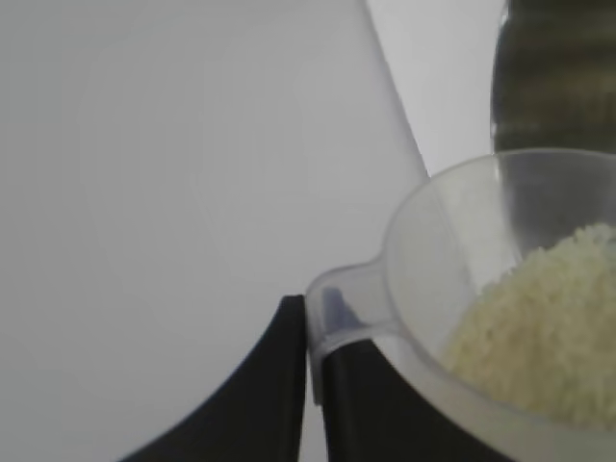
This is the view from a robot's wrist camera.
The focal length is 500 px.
Can you tell me which is farther away, point [276, 125] or point [91, 278]? -> Point [276, 125].
Could you work out the distance between point [91, 278] and point [201, 177]? Answer in m. -> 0.151 m.
If I'm looking through this camera, how far away is point [241, 158]? Answer in m. -> 0.561 m.
Report the depth value at point [76, 243]. Answer in m. -> 0.505 m.
At what distance from the camera does point [201, 177] appear? Answer in m. -> 0.546 m.
